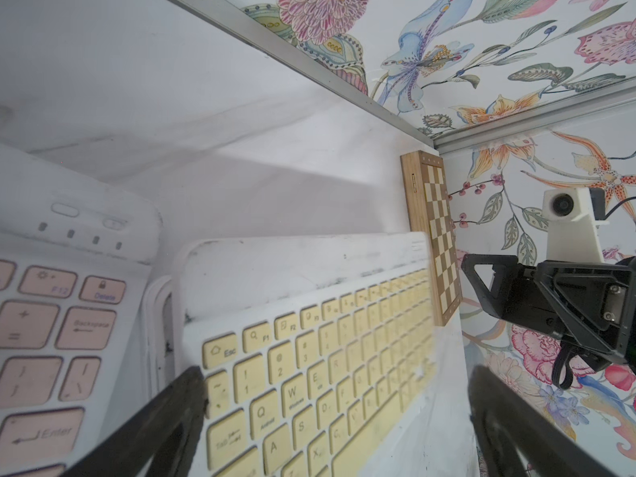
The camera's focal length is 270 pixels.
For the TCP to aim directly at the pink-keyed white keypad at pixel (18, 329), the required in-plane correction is 111 millimeters to the left and 17 millimeters up.
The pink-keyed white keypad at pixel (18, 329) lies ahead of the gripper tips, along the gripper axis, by 7 millimeters.
